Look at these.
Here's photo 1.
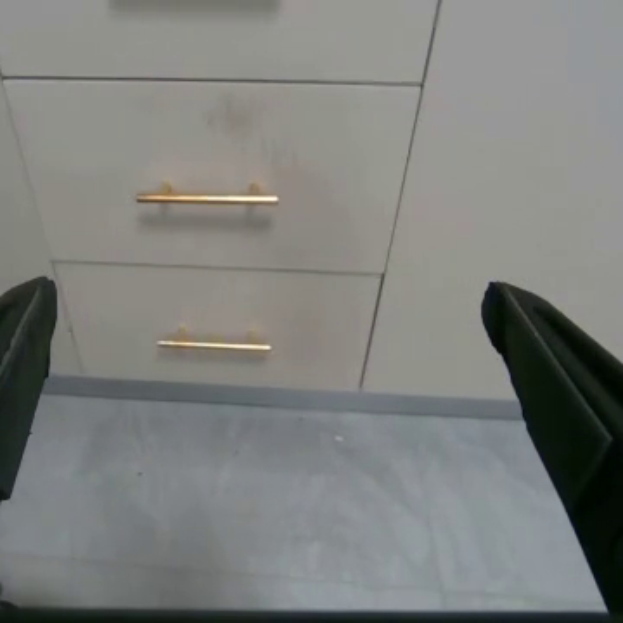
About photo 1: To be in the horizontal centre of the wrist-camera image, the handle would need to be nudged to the right.
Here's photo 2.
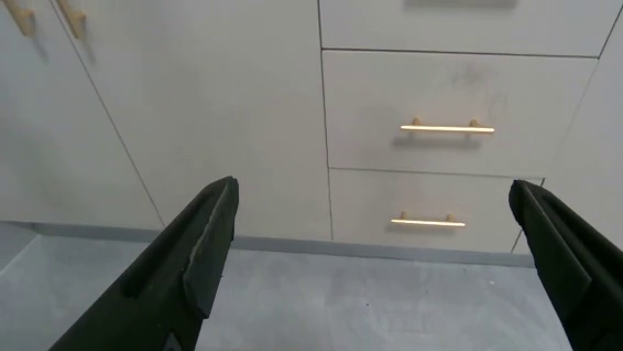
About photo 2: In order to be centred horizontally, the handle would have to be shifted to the left.
